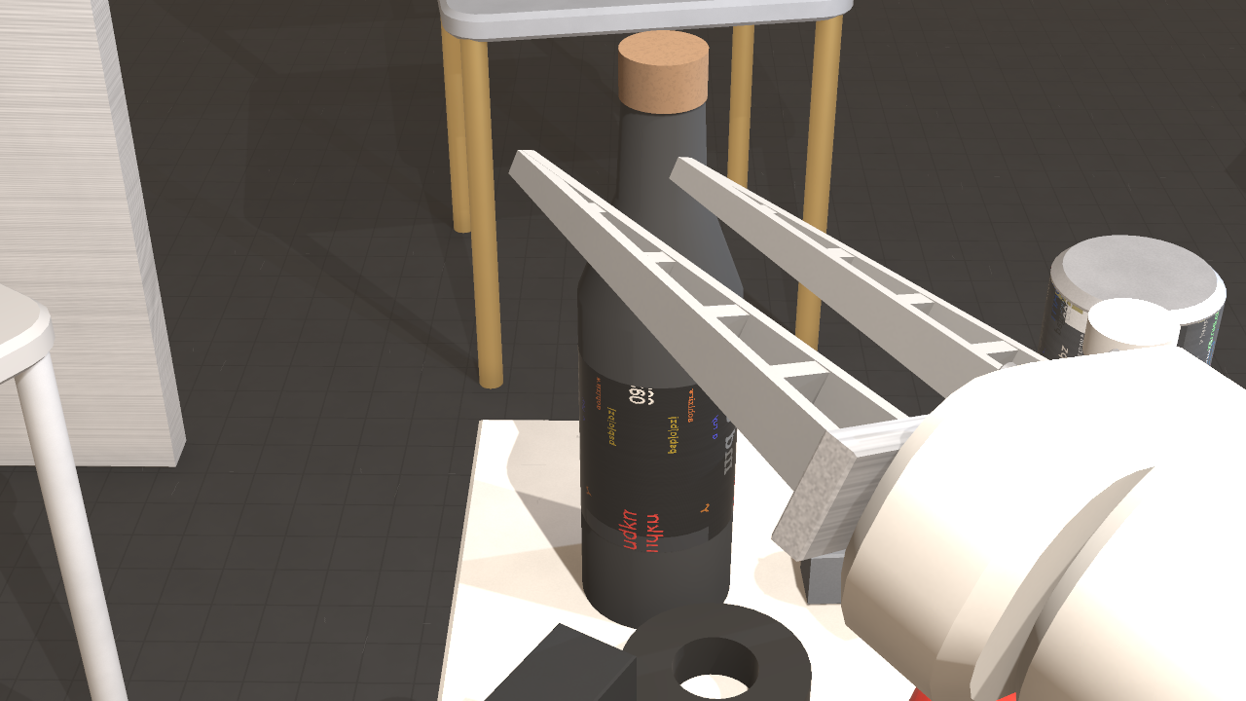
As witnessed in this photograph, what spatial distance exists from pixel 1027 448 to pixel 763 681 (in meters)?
0.40

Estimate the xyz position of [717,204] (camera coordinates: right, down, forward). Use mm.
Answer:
(18, -28, 319)

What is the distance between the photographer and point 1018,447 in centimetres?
21.6

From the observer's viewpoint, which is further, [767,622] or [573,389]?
[573,389]

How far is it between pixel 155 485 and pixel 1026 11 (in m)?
1.83

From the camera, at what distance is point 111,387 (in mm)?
1748

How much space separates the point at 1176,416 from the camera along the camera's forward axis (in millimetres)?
234

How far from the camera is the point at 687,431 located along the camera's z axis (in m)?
0.60

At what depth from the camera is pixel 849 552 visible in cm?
23.1

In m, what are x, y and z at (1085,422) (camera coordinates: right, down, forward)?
(0.061, 0.009, 0.220)

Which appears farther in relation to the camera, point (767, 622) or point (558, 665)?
point (767, 622)

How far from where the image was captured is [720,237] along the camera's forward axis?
22.93 inches

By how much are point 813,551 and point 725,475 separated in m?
0.40

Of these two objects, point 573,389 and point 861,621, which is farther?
point 573,389

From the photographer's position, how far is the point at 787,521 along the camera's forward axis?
22.6 centimetres

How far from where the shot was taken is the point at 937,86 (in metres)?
2.66

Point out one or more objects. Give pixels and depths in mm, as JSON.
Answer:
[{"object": "bottle", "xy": [636, 386], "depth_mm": 588}]

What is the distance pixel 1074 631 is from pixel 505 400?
5.604ft
